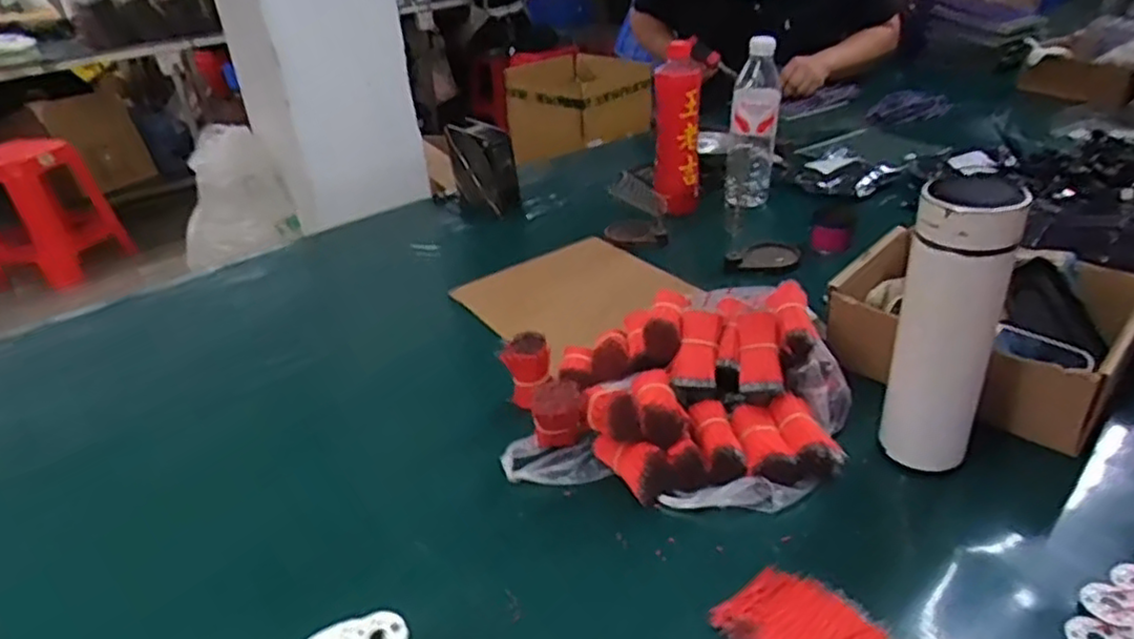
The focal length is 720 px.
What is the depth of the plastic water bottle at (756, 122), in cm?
100.1
